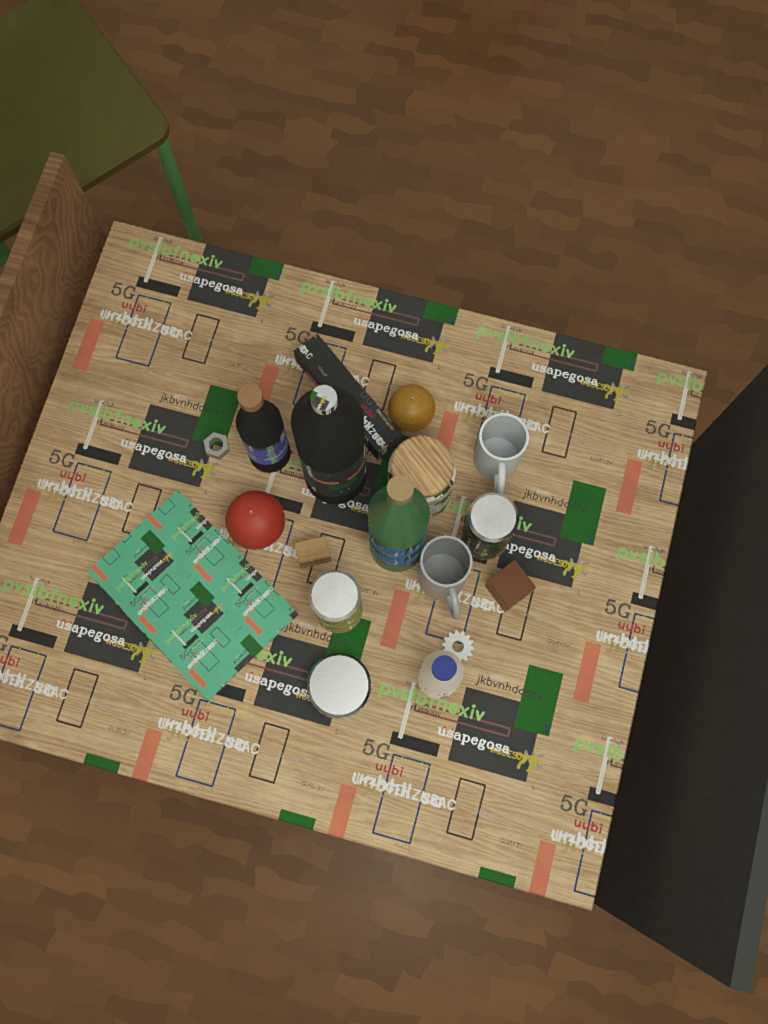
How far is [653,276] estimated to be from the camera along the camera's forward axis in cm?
244.9

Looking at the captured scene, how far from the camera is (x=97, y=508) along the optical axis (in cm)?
146.1

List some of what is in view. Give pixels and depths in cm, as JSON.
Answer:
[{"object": "cube", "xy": [510, 586], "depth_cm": 138.8}, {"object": "mug", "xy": [445, 569], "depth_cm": 143.6}]

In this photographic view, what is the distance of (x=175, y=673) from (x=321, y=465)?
1.198 ft

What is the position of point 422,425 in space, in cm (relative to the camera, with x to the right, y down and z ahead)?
(5.4, -12.1, 145.1)

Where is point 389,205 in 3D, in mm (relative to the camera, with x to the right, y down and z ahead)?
(13, -735, 2493)

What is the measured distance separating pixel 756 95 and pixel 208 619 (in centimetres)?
201.4

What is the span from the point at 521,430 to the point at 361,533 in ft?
0.863

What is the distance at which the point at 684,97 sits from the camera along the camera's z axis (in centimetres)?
256.7

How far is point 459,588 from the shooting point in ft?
4.521

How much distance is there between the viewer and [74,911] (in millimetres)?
2105

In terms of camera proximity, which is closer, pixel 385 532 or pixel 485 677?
pixel 385 532

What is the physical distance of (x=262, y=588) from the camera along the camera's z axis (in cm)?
142.3

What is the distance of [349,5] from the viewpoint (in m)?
2.630

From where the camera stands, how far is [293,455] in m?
1.480

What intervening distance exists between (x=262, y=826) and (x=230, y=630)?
88.5cm

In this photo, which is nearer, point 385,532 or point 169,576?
point 385,532

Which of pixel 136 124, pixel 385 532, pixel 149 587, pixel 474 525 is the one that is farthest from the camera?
pixel 136 124
